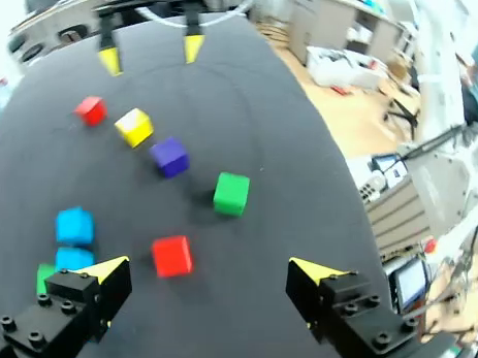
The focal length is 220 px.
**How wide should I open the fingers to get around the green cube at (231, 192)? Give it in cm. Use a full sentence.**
The green cube at (231, 192) is approximately 3.2 centimetres in width.

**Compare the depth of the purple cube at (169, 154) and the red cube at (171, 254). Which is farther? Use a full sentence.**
Ranking the purple cube at (169, 154) and the red cube at (171, 254) by depth, the farther comes out as the purple cube.

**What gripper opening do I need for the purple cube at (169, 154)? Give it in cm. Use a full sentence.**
The span of the purple cube at (169, 154) from edge to edge is 3.3 centimetres.

